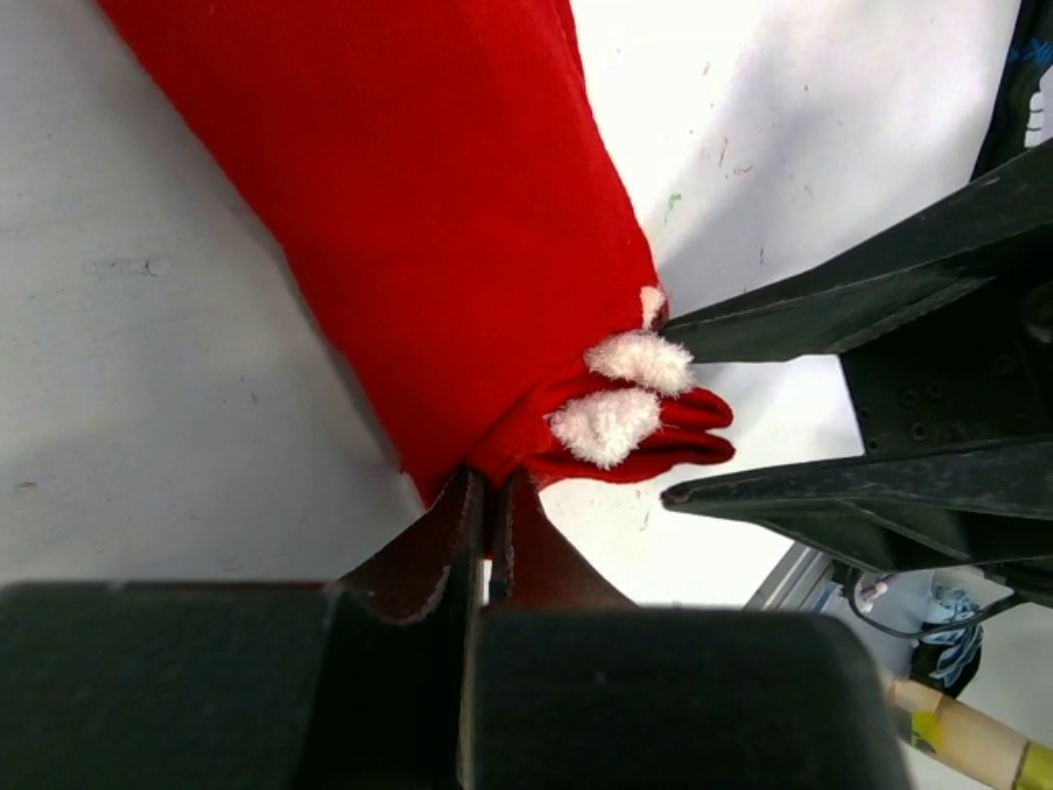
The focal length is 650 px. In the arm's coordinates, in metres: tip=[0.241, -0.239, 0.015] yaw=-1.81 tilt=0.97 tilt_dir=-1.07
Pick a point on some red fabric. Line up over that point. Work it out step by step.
Red fabric: pixel (412, 140)
Where the gripper would land: (464, 461)
Offset right in the image ≈ -0.022 m
Offset up in the image ≈ 0.071 m
Image right, in the arm's axes = (cos(yaw), sin(yaw)) = (cos(-1.81), sin(-1.81)) = (-0.237, -0.972)
Image up, in the arm's axes = (-sin(yaw), cos(yaw)) = (0.972, -0.237)
Move = offset right × image right + offset up × image up = -0.022 × (-0.237, -0.972) + 0.071 × (0.972, -0.237) = (0.074, 0.005) m
Target = tip + move = (0.241, -0.239) + (0.074, 0.005) = (0.315, -0.234) m
Distance to move = √(0.074² + 0.005²) = 0.074 m
Lined up already (within 0.02 m)? 0.074 ≥ 0.02, so no
